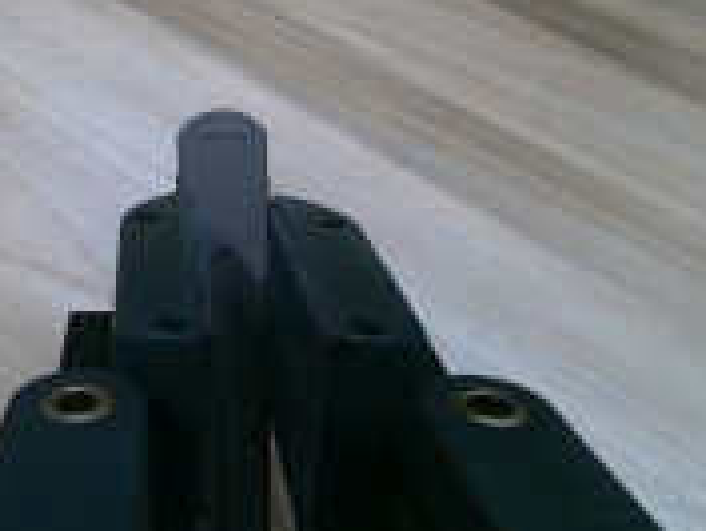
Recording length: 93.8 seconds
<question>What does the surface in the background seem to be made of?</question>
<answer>It seems to be made of light wood, or something with a wood-grain finish.</answer>
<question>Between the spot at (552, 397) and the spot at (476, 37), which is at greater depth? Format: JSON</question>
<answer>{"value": "spot at (476, 37)"}</answer>
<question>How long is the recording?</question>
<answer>The recording is 93.8 seconds long.</answer>
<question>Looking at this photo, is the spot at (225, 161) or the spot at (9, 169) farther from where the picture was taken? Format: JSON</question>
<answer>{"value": "spot at (9, 169)"}</answer>
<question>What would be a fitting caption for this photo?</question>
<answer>Gripper holding a grey, round-ended object</answer>
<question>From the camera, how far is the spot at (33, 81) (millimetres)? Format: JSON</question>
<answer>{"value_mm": 139}</answer>
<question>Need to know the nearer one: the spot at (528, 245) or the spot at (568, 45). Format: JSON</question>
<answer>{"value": "spot at (528, 245)"}</answer>
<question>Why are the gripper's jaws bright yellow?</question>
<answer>They aren't yellow; they're dark, almost black.</answer>
